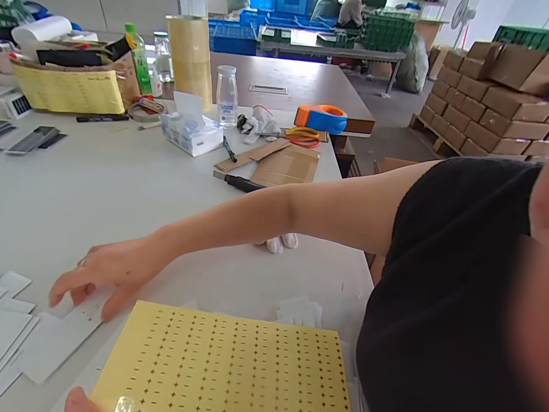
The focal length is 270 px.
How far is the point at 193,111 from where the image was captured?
66.4 centimetres

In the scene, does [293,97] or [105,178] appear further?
[293,97]

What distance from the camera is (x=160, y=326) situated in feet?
0.994

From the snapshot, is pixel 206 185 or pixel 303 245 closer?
pixel 303 245

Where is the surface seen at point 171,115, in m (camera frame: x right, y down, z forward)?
(-0.266, -0.232, 0.695)

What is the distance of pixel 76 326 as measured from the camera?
1.131ft

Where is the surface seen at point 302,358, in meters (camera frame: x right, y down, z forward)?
(0.031, 0.173, 0.313)

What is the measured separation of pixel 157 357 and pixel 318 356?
0.580ft

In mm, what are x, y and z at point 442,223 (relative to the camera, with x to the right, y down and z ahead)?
(145, 15, 239)

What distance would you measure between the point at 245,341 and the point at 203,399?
69 mm

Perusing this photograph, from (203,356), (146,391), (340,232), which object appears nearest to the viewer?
(146,391)

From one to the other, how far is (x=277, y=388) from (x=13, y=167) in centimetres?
70.3

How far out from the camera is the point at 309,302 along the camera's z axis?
399 mm

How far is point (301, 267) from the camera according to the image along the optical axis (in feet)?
1.508

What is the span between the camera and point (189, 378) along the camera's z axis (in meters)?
0.270

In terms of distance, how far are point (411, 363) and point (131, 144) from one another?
734 mm

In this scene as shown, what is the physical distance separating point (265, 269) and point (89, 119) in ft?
2.245

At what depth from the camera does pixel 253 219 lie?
40.1cm

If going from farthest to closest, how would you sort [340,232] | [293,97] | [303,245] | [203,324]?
[293,97] > [303,245] > [340,232] > [203,324]

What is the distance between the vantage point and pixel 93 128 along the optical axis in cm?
73.1

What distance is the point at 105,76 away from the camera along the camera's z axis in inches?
27.95

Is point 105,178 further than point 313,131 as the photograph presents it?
No

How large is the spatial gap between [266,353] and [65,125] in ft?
2.605
